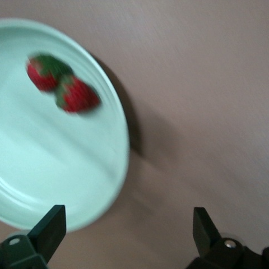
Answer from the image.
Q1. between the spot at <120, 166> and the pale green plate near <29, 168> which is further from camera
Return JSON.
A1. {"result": "pale green plate near <29, 168>"}

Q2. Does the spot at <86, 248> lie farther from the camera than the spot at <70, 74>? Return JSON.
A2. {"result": true}

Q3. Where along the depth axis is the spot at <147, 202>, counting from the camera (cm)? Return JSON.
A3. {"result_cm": 22.2}

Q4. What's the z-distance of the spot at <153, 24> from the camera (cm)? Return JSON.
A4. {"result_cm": 18.3}

